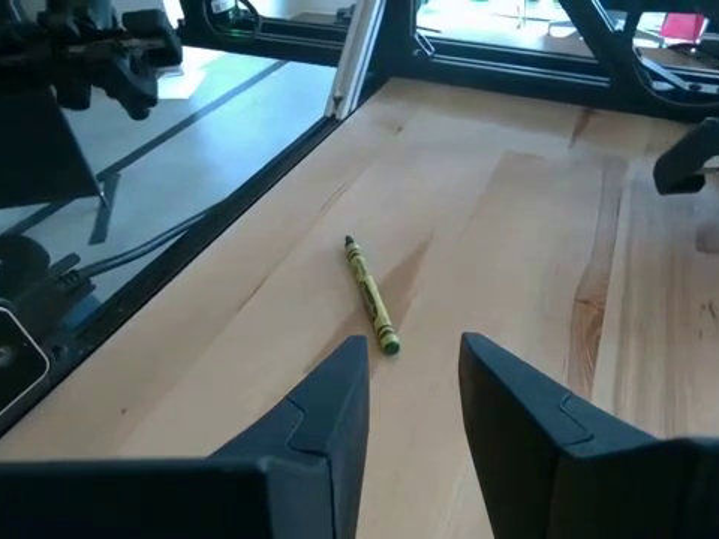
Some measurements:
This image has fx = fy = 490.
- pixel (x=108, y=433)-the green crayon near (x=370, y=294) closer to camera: pixel (x=108, y=433)
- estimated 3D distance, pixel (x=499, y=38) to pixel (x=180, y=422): 46.5 cm
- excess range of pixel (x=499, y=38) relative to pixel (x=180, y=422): 27.8 cm
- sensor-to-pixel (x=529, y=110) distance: 43.1 cm
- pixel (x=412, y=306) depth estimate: 25.8 cm
